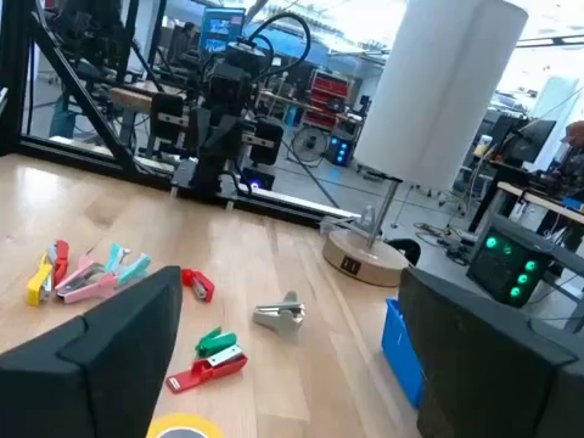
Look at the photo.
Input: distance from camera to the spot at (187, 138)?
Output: About 576 mm
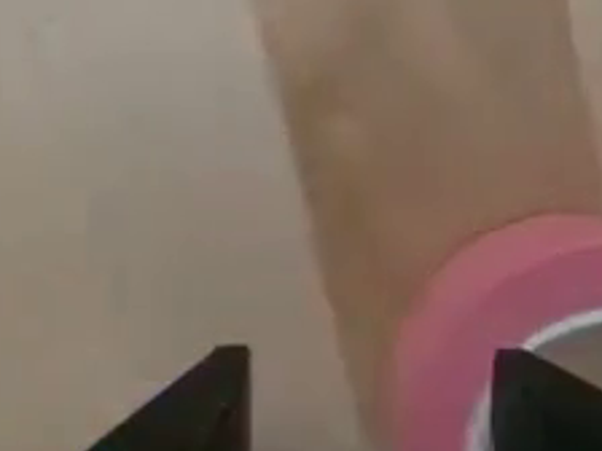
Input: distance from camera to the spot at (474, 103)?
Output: About 140 mm
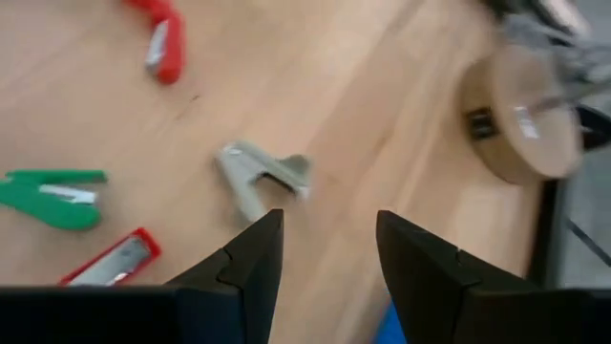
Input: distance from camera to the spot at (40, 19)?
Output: About 161 mm
